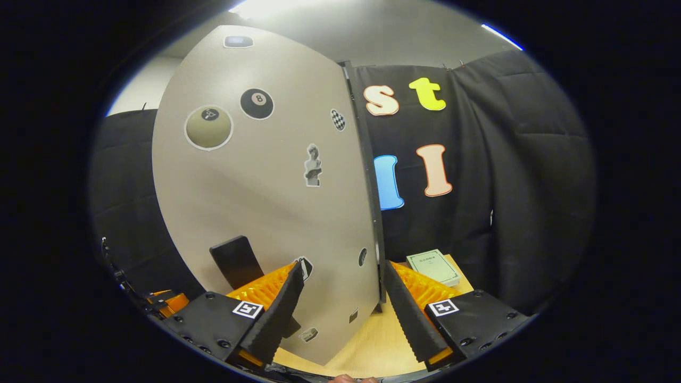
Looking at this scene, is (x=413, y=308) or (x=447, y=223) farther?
(x=447, y=223)

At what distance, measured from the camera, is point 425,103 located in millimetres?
741

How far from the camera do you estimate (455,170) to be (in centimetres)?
75.4

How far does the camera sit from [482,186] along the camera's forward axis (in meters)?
0.67

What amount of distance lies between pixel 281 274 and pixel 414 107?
100.1 cm

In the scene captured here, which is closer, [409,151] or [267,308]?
[267,308]

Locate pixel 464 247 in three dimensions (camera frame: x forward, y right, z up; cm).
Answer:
(76.5, 73.3, -34.4)

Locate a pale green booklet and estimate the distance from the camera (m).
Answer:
[433,267], 0.576 m

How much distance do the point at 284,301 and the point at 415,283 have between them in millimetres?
93

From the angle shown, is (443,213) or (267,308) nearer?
(267,308)

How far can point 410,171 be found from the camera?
801mm

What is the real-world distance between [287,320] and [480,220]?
102.2cm

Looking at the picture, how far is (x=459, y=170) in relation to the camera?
74.4cm

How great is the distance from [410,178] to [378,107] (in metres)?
0.46

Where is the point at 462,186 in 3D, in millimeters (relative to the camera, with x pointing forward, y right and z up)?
(742, 655, 58)

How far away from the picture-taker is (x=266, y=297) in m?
0.08

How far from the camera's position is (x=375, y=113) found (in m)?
0.77

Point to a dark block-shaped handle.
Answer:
(234, 260)

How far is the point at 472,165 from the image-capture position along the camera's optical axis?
2.275ft
